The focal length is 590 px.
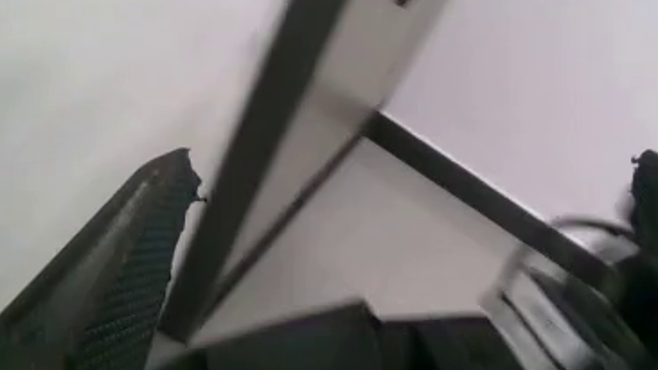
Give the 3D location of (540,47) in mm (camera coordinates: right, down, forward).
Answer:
(384, -251, 1051)

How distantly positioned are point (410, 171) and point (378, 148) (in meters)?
0.086

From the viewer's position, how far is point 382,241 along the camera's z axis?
107.4 centimetres

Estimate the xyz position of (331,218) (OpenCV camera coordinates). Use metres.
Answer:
(0.005, 0.060, 1.058)

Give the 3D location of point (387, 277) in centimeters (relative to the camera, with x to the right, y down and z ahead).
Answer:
(10.1, 16.1, 102.2)

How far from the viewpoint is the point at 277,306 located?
88.6 centimetres

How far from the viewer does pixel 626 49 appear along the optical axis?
1.001 m

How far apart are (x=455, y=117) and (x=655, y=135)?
371 mm

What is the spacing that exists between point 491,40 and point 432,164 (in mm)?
284

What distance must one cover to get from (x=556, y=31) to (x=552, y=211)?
1.205ft

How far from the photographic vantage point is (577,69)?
1045 millimetres

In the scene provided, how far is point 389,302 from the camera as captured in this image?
98.3 cm

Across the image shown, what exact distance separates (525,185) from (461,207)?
0.144 meters

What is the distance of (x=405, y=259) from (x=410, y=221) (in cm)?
10.3

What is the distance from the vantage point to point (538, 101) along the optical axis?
1.096 meters

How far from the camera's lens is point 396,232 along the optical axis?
1105 millimetres

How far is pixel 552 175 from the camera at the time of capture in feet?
3.778

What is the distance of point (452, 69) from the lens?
112.5 cm
